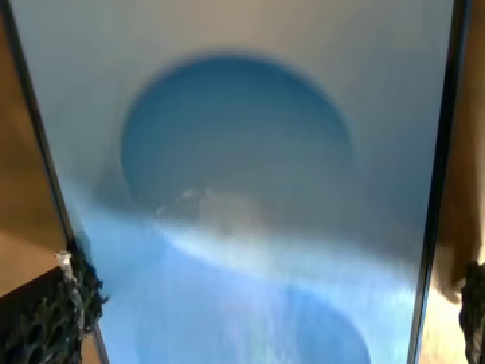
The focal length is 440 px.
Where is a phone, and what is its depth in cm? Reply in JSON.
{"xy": [234, 23], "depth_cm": 7.7}
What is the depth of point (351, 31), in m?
0.077
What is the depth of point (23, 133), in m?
0.089
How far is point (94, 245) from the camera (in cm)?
9.8
